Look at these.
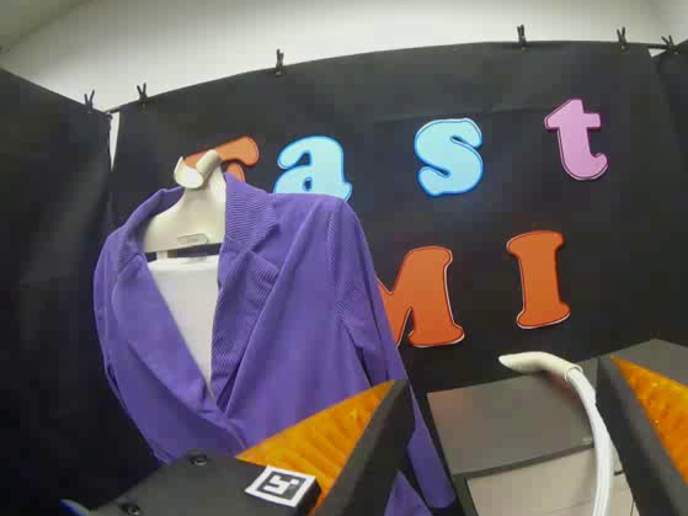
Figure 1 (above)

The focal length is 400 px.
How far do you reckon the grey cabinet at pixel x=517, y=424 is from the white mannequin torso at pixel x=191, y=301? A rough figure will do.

52 centimeters

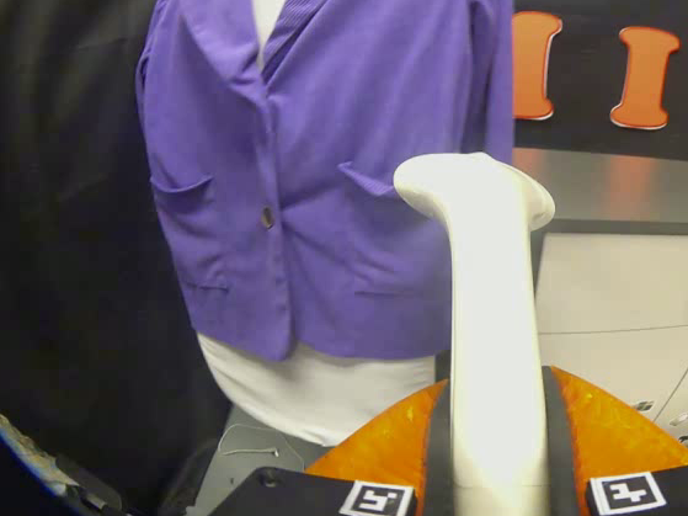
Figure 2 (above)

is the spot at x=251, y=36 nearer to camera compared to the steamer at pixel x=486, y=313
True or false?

false

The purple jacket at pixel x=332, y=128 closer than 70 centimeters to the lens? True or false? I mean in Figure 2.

true

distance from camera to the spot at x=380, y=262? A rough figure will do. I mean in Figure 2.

40 centimeters

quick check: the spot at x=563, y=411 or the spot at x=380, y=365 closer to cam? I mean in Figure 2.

the spot at x=563, y=411

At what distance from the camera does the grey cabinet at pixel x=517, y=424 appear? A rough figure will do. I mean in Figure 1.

55 centimeters

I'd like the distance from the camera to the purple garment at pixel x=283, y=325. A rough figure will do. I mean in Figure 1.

48 centimeters

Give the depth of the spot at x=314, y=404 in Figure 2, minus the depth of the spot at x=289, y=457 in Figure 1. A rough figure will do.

45 centimeters

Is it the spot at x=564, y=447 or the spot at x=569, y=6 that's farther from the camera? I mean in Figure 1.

the spot at x=569, y=6

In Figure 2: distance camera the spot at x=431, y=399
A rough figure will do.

12 centimeters

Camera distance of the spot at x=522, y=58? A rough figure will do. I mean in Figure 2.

79 centimeters

